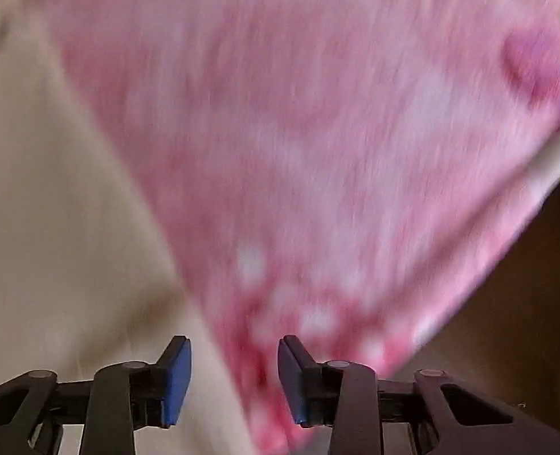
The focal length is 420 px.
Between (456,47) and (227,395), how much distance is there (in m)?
0.26

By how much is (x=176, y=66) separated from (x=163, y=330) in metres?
0.17

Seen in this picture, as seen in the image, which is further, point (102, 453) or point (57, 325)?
point (57, 325)

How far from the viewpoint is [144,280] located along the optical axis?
0.24 meters

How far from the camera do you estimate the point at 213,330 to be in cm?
23.3

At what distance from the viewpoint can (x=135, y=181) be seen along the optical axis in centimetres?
25.1

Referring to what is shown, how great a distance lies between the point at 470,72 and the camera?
245 millimetres

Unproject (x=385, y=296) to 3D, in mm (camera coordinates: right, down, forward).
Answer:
(60, 38, 234)

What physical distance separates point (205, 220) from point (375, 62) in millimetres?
144

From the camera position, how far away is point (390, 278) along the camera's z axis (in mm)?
235

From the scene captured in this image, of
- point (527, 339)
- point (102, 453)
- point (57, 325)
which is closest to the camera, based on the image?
point (102, 453)

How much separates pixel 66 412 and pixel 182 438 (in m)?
0.16

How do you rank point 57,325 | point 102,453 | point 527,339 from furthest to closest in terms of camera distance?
point 527,339, point 57,325, point 102,453

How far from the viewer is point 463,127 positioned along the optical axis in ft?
0.79

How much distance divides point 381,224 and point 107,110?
19.0cm

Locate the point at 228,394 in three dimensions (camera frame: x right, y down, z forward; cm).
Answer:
(-2.8, 9.4, 22.6)

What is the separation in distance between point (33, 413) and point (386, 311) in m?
0.20

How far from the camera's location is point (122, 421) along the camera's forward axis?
0.07 metres

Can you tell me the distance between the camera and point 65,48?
27.0 centimetres

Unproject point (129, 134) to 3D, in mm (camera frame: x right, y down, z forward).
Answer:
(-95, -61, 257)

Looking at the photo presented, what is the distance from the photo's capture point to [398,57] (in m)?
0.25

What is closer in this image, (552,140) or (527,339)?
(552,140)

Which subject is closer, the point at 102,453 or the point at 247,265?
the point at 102,453
